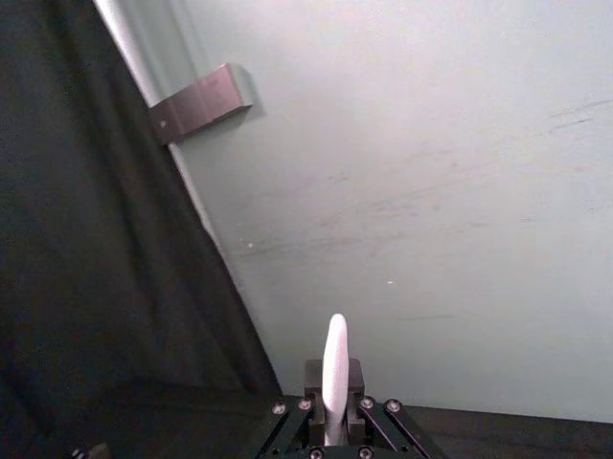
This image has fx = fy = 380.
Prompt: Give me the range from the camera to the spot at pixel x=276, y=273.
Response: 93.8 cm

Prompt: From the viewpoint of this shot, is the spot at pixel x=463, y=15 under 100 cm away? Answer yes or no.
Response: yes

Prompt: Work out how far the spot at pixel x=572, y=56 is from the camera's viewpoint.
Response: 53.2 cm

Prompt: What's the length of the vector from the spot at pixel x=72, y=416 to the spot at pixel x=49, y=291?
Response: 27.8 cm

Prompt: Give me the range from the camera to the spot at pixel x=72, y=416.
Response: 80.7 cm

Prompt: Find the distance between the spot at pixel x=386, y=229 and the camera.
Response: 76.0 cm

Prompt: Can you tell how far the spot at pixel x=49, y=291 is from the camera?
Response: 78.5 cm

